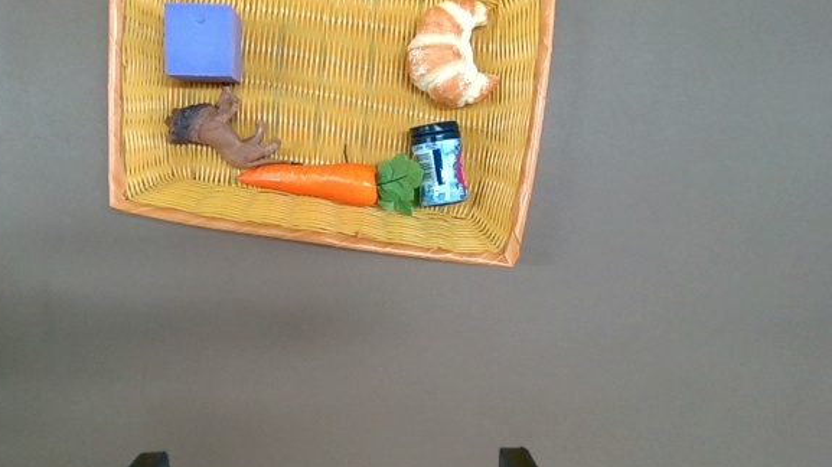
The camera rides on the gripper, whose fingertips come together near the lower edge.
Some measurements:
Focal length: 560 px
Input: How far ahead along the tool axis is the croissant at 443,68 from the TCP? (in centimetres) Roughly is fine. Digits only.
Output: 38
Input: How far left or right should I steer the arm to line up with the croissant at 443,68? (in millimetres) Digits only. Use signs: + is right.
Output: +80
